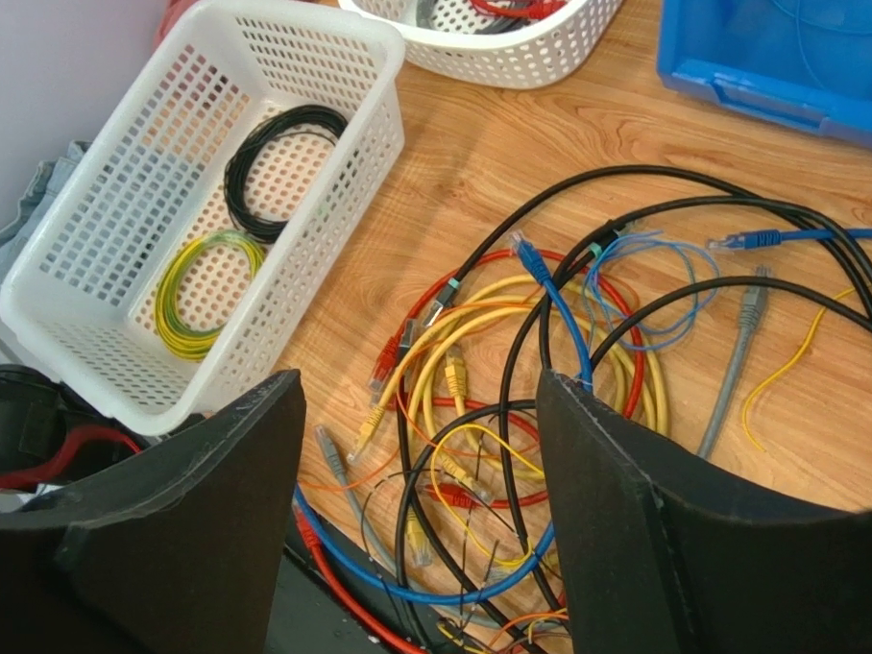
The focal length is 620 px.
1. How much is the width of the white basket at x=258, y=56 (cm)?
Approx. 35.4 cm.
